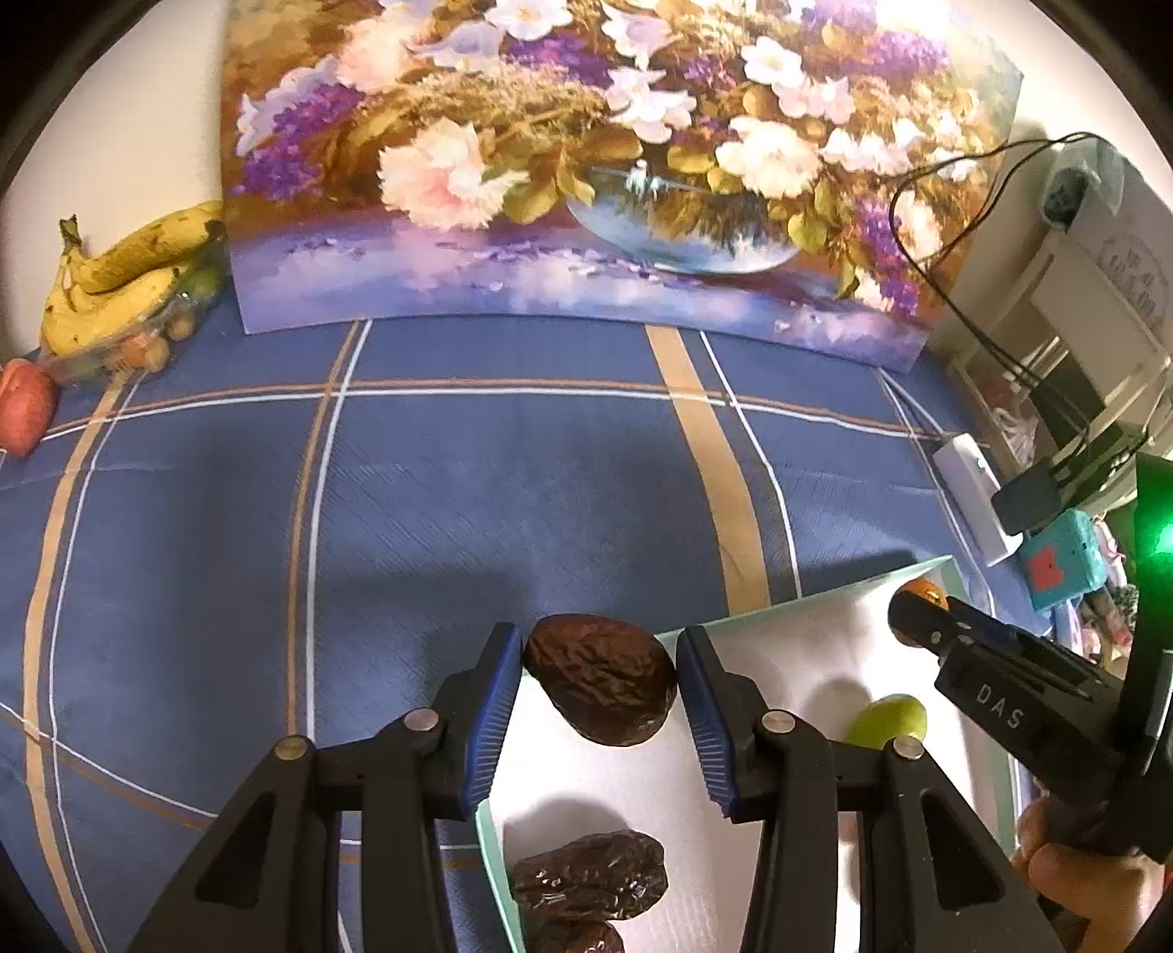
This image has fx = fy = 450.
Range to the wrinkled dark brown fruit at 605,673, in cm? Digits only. 10.5
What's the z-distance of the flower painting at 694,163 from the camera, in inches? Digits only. 8.2
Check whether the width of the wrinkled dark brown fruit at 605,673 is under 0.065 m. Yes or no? Yes.
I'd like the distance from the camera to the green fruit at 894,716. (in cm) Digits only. 16.0
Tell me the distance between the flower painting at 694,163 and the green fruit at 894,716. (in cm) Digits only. 32.1
